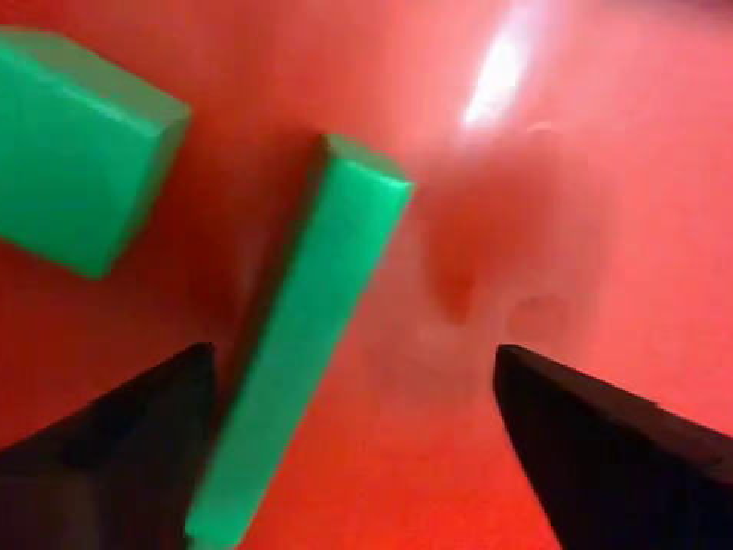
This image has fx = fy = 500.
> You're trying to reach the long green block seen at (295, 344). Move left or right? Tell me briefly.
Confirmed: left.
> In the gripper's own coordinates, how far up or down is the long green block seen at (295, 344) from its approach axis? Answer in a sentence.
You need 1.2 centimeters up.
